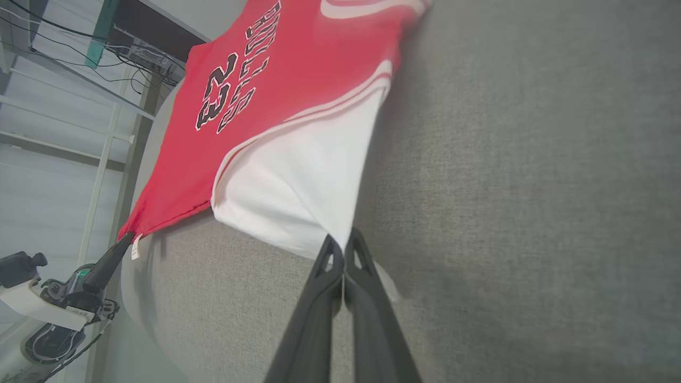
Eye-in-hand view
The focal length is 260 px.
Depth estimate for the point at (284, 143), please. 16.3 cm.
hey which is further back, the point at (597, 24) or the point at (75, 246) The point at (75, 246).
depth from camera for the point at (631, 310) 7.7 cm.
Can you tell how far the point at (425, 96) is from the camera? 13.6 cm.
